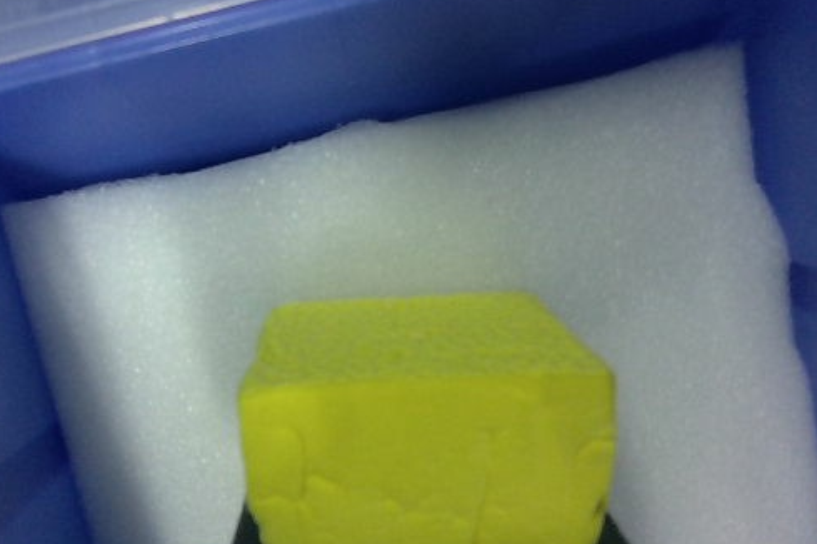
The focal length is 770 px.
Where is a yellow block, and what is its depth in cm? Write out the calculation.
Position in the image: (427, 434)
Endpoints: (247, 468), (611, 468)
Size in pixels = 611 - 247 = 364 px
True size ≈ 5.9 cm
Distance = focal length · true size / size in pixels = 770 · 5.9 / 364 = 12.5 cm
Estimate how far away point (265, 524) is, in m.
0.127
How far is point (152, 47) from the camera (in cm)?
14.2
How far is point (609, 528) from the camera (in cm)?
13.5
